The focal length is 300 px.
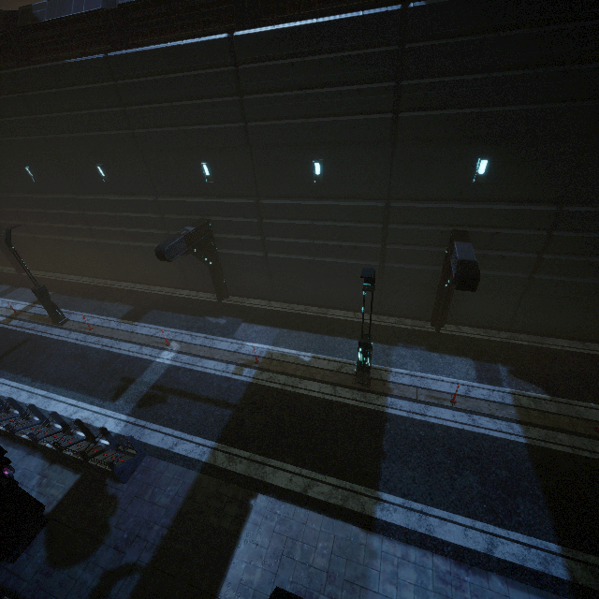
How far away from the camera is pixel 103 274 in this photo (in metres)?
21.5

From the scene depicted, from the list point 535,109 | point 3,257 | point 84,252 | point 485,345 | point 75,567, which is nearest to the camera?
point 75,567

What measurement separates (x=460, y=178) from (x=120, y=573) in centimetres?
1639

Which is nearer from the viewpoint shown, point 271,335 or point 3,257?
point 271,335

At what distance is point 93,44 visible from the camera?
12961 mm

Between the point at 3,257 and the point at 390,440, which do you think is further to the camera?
the point at 3,257

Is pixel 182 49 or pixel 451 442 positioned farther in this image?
pixel 182 49

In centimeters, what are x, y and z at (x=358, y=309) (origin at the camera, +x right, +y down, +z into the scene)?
(322, 53, 1622)

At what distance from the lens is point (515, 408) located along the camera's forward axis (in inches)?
428

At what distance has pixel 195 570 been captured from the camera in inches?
310

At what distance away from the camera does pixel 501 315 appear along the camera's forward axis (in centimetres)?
1391

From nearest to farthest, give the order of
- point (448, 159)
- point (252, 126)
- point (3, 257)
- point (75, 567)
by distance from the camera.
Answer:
1. point (75, 567)
2. point (448, 159)
3. point (252, 126)
4. point (3, 257)

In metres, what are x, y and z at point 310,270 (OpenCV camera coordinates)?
(0.56, -1.48, 15.53)

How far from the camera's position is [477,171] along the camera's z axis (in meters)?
10.9

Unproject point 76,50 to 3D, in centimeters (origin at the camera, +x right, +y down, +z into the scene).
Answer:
(-989, -1105, 1327)

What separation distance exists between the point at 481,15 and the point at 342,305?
1191 centimetres

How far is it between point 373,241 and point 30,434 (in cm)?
1490

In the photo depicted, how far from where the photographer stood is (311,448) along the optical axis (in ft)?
33.7

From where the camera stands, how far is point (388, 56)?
9.79 m

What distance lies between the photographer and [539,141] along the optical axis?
32.8 feet

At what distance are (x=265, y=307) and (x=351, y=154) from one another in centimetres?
909

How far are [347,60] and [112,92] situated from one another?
34.6 feet

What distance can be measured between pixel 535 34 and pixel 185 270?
18100 mm
